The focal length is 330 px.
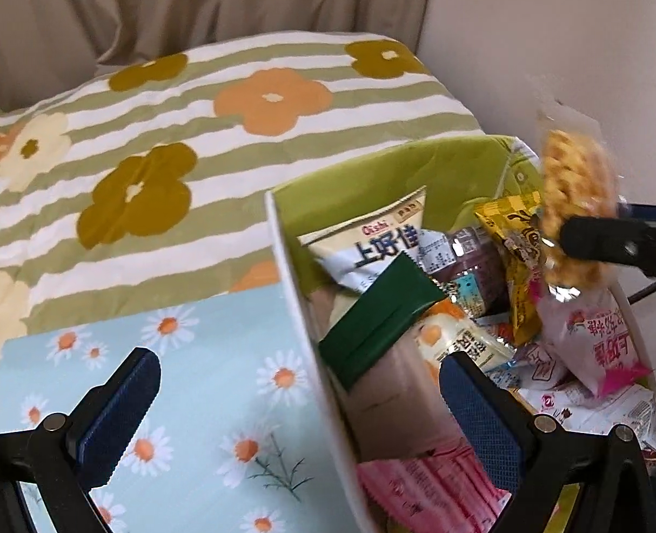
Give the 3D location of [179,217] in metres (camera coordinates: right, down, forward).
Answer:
(-0.308, -0.102, 0.637)

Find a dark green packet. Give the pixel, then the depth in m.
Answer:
(377, 317), 0.237 m

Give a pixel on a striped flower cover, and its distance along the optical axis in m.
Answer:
[139, 144], 0.733 m

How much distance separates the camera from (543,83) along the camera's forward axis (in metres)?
0.705

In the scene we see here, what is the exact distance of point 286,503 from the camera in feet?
0.848

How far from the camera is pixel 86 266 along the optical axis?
1.805 ft

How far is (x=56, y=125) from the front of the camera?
0.736 metres

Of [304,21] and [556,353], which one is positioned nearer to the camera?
[556,353]

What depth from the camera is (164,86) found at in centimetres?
85.0

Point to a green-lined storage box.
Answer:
(296, 279)

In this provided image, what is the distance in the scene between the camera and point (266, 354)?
0.329 m

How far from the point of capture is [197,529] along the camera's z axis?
0.761ft

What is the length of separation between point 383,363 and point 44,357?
40.0 centimetres

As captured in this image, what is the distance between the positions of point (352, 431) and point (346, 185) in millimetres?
205

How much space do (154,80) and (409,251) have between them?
41.08 inches

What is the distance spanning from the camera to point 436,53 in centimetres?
112.2

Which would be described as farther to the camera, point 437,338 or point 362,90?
point 362,90

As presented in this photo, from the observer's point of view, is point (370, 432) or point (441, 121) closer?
point (370, 432)

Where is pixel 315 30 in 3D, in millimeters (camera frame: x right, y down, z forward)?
(-32, -970, 1117)

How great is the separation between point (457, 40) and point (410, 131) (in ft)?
2.004

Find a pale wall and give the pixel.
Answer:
[571, 8]
